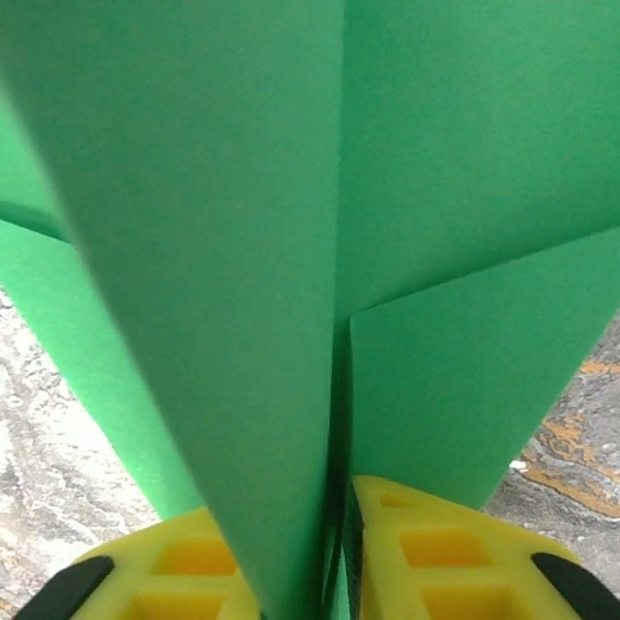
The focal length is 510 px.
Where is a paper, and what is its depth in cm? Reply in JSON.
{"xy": [451, 177], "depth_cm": 7.0}
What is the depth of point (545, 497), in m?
0.09
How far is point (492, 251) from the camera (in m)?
0.07
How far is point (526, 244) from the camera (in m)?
0.07
